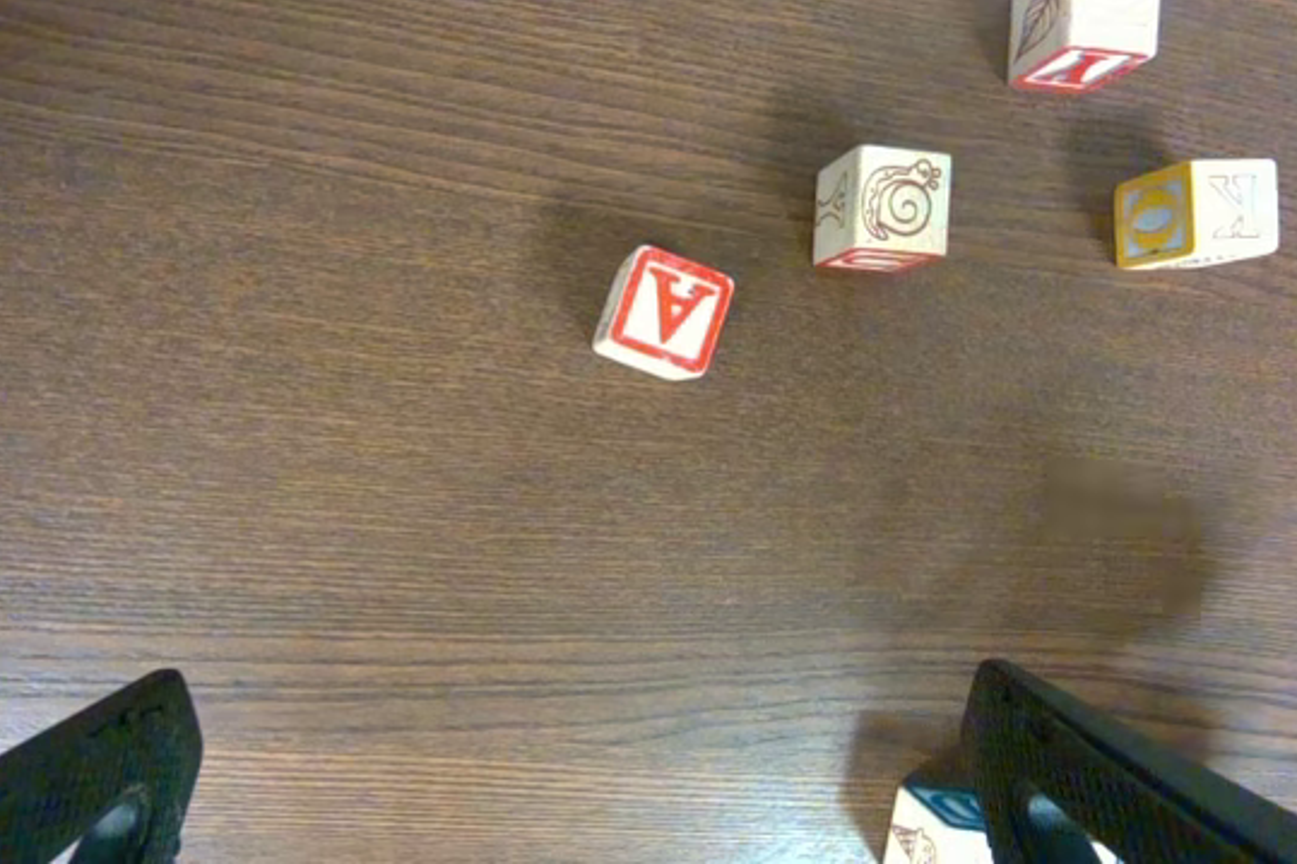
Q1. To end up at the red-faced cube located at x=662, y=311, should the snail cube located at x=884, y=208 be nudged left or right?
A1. left

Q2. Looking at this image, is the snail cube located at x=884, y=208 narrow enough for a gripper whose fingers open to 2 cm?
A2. No

